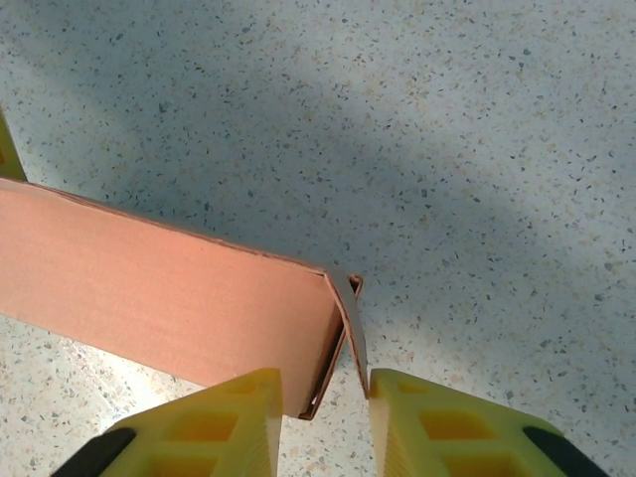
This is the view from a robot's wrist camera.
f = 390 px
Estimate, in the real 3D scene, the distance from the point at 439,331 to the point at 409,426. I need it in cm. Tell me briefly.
That's roughly 14.5 centimetres.

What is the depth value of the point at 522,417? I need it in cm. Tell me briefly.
The depth is 6.7 centimetres.

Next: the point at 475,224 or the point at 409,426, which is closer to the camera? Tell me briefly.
The point at 409,426, by the look of it.

